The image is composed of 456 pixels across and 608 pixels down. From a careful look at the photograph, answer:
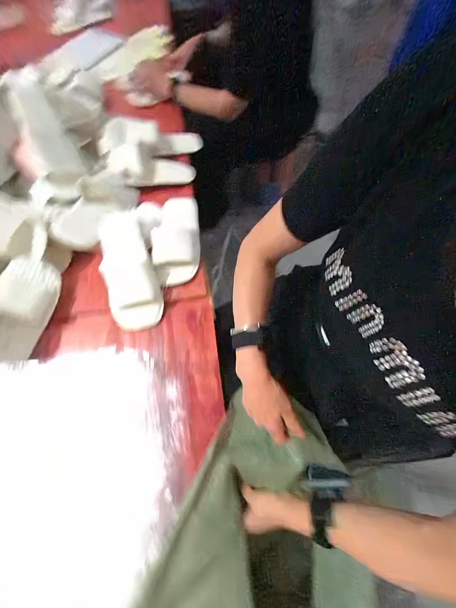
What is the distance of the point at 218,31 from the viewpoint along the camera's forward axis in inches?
33.98

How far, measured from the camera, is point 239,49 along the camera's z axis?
2.988 feet

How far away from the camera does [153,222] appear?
0.56 m

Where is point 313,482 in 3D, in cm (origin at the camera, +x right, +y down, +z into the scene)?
(13.8, 28.9, 37.7)

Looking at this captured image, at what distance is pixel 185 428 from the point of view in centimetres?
43.6

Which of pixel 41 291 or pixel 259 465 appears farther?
pixel 41 291

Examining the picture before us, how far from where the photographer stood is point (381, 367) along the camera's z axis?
9.05 inches

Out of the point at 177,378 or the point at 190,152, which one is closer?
the point at 177,378

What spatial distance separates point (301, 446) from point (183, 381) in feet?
0.81

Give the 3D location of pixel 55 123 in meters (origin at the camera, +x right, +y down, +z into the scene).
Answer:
(-0.427, -0.447, 0.577)

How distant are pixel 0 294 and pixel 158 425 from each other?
1.263 feet

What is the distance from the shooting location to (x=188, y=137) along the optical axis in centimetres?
70.3

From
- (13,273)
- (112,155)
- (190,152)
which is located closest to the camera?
(13,273)

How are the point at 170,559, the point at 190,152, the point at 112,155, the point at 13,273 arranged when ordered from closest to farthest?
1. the point at 170,559
2. the point at 13,273
3. the point at 112,155
4. the point at 190,152

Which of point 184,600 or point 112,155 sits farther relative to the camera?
point 112,155

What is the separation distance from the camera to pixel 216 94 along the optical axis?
707 mm

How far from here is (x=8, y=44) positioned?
3.667ft

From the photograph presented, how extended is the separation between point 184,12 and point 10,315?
67.19 inches

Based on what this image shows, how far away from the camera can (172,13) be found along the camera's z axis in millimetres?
1236

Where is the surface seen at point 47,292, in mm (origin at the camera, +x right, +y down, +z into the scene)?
(-380, -25, 492)

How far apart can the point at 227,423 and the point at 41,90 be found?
0.86 meters

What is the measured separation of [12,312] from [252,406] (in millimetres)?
483

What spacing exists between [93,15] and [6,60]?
29.42 inches
